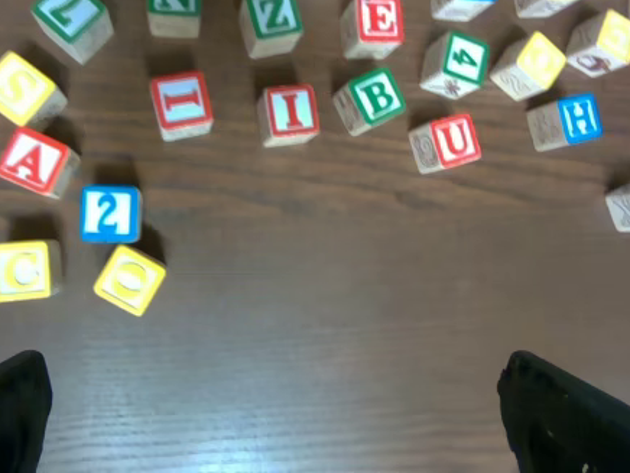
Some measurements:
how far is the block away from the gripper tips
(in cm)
The fingertips are 20.9 cm from the block.
